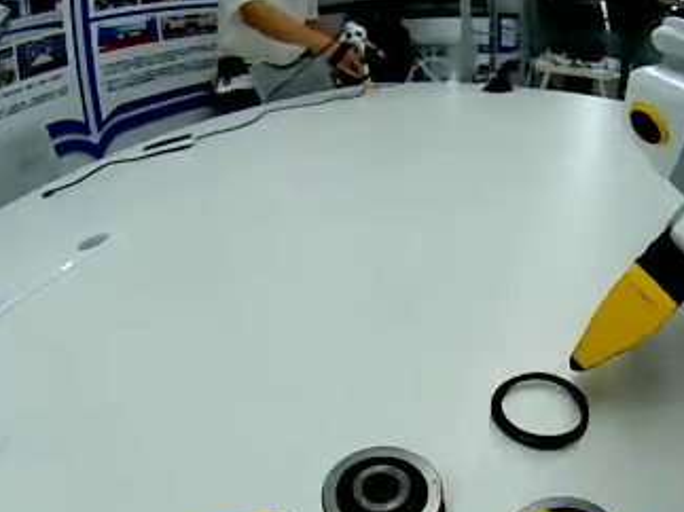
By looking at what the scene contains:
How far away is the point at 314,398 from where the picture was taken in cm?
20.7

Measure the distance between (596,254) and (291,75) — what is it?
1412mm

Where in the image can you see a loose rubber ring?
[538, 411]

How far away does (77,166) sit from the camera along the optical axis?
6.603 ft

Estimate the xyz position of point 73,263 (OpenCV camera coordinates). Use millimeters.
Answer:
(-280, -1, 408)

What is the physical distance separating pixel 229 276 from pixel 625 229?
33.7cm

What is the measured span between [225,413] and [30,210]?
2.367 feet

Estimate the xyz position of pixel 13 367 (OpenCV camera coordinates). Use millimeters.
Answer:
(-244, 70, 257)

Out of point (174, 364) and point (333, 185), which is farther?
point (333, 185)

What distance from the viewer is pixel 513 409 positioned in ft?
0.605

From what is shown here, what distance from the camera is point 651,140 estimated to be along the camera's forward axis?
19.9 cm

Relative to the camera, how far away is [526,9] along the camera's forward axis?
290.1 cm

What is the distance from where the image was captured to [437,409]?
0.629 ft

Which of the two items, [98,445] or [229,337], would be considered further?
[229,337]

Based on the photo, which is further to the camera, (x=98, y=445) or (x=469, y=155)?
(x=469, y=155)

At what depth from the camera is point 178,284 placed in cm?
33.2

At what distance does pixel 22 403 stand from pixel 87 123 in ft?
7.357

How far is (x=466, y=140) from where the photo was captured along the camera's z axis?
652mm
